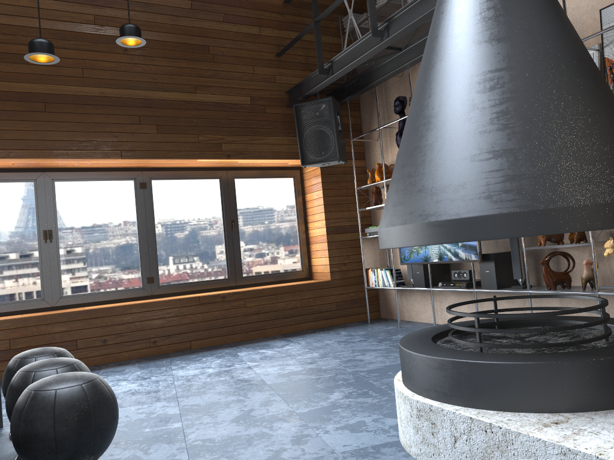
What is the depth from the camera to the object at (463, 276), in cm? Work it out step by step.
Opposite edges: (451, 275), (472, 275)
Real size across the view: about 19.8 cm
Apparent size = 472 - 451 = 21 px
Focal length: about 530 px
Distance = focal length * real size / apparent size = 530 * 19.8 / 21 = 499.7 cm
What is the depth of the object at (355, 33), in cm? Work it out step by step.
Opposite edges: (345, 29), (368, 32)
Real size across the view: about 26.5 cm
Apparent size = sqrt((368 - 345)^2 + (32 - 29)^2) = 23 px
Distance = focal length * real size / apparent size = 530 * 26.5 / 23 = 610.7 cm
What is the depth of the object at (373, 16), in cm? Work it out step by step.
Opposite edges: (357, 18), (385, 18)
Real size across the view: about 31.5 cm
Apparent size = 385 - 357 = 28 px
Distance = focal length * real size / apparent size = 530 * 31.5 / 28 = 596.2 cm
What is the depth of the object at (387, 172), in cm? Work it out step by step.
Opposite edges: (374, 172), (392, 172)
Real size across the view: about 19.6 cm
Apparent size = 392 - 374 = 18 px
Distance = focal length * real size / apparent size = 530 * 19.6 / 18 = 577.1 cm
